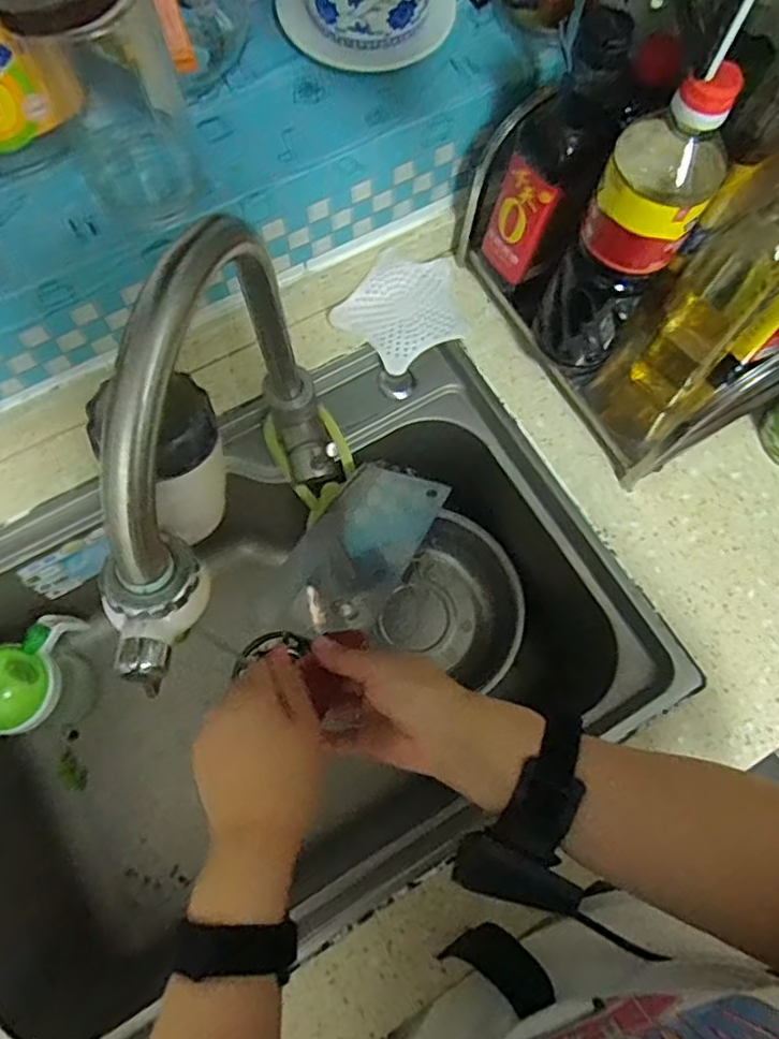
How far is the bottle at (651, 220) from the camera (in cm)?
51.4
